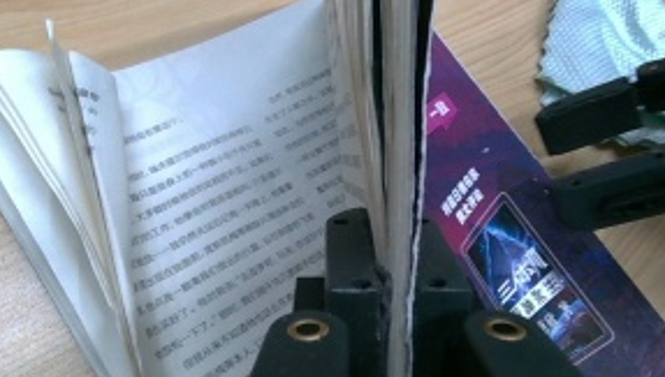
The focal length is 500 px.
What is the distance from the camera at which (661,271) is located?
23.3cm

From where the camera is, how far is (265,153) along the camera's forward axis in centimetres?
19.9

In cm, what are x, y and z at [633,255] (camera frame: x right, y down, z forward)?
(14.0, 3.1, 23.3)

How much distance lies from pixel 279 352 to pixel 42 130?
5.87 inches

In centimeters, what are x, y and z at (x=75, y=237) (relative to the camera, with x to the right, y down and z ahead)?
(-8.4, 1.6, 16.2)

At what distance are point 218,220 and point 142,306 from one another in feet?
0.13

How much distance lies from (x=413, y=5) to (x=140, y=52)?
165mm

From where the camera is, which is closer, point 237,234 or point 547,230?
point 237,234

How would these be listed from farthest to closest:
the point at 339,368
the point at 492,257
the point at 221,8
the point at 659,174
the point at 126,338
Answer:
1. the point at 221,8
2. the point at 492,257
3. the point at 659,174
4. the point at 126,338
5. the point at 339,368

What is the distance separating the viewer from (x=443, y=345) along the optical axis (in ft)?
0.26

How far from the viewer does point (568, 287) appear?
20.0 cm

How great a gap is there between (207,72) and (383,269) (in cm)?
15.3

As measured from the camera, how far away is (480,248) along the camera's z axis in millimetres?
196

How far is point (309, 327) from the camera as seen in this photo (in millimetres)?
74

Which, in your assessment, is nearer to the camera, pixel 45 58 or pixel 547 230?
pixel 45 58

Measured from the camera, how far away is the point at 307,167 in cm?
20.3

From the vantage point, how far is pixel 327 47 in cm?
23.9

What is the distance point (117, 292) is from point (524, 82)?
0.23 m

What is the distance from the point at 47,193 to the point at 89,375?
6.3 centimetres

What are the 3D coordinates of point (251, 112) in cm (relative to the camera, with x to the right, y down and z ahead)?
(-3.3, -3.1, 20.8)

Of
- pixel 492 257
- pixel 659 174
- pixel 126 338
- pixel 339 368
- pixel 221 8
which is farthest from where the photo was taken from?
pixel 221 8

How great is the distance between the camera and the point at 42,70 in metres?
0.18

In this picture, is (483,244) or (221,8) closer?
(483,244)
